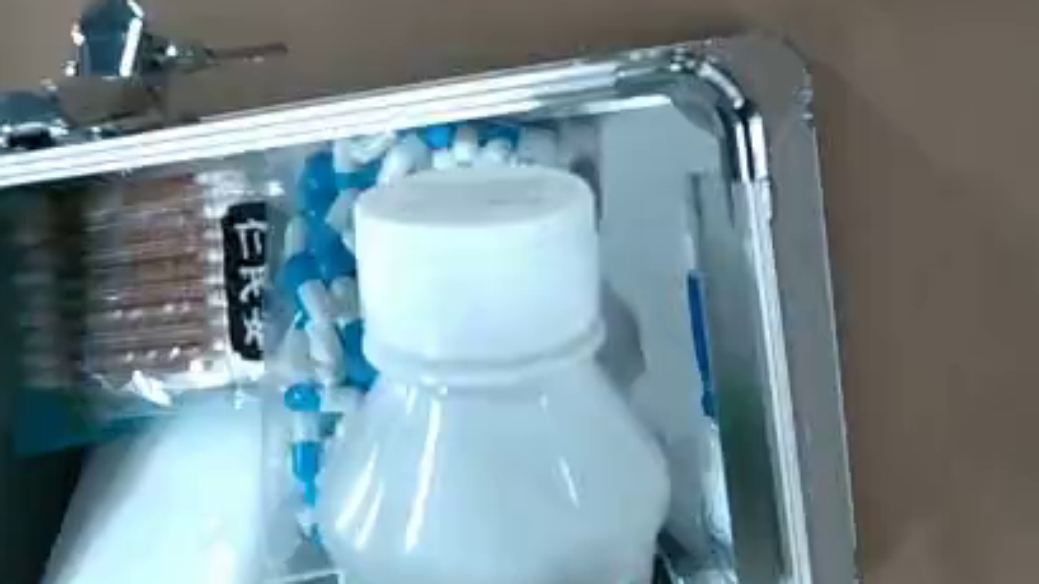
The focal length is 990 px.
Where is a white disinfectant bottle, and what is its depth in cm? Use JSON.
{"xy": [494, 483], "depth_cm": 10.8}
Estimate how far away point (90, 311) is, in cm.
28.0
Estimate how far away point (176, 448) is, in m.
0.268
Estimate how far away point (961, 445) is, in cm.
25.6
